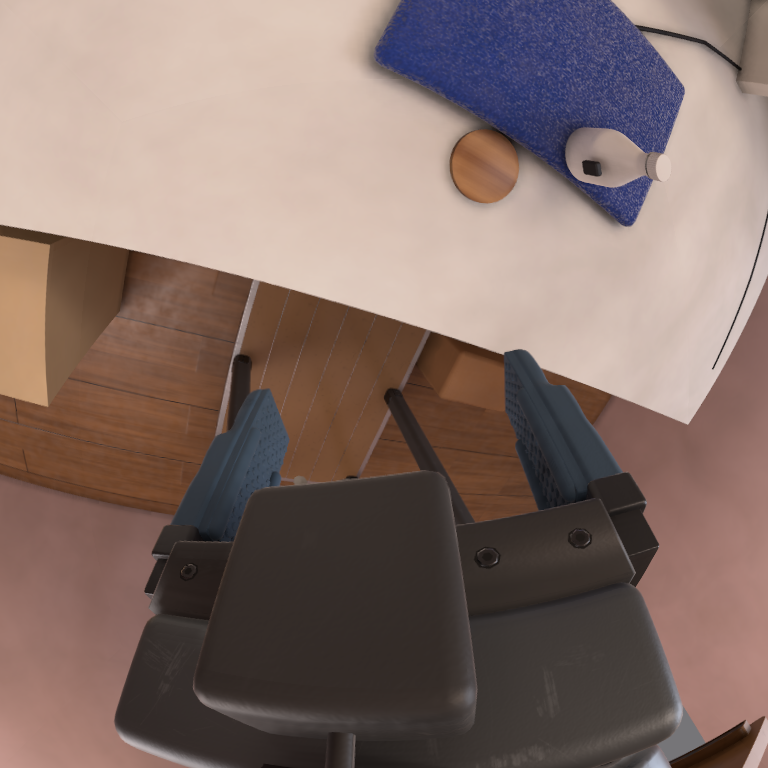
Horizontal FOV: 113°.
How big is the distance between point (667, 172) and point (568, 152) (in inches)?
5.43

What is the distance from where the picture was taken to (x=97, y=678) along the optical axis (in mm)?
759

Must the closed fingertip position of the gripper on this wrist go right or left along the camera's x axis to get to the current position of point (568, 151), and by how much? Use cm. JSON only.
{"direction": "right", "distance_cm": 23.9}

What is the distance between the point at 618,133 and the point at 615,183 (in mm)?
67

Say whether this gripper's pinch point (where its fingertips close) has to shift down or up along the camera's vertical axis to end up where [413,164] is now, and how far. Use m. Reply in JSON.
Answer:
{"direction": "up", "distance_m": 0.270}

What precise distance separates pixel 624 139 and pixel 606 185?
6.9cm

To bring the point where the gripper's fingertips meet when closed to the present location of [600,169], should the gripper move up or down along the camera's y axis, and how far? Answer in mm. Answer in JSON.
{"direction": "up", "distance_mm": 253}

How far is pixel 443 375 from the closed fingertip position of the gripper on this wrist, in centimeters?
109.3

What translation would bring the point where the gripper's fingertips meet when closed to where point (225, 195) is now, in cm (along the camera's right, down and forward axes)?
(-18.0, -21.7, 21.7)

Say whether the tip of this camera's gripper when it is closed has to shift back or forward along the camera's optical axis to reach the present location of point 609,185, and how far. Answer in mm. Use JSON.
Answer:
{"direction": "forward", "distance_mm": 232}

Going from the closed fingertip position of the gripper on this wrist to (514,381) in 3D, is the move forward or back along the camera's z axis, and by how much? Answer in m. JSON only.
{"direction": "back", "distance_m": 0.023}

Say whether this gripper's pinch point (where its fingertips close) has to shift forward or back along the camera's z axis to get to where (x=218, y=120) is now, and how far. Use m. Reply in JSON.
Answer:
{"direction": "forward", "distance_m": 0.168}

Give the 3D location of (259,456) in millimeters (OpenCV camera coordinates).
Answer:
(-45, 26, 134)

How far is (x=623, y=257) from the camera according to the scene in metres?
0.573

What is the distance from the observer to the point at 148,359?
113.8 cm

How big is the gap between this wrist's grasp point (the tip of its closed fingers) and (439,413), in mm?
1487

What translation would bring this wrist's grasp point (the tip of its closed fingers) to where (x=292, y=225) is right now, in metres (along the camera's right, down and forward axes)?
(-0.109, -0.190, 0.259)

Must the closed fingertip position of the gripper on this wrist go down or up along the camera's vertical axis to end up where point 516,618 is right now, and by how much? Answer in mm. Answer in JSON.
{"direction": "down", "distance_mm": 31}

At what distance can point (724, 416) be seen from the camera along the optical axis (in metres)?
1.314

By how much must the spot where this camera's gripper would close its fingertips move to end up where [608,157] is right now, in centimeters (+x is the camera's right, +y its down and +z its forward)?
(26.6, -27.7, 19.6)
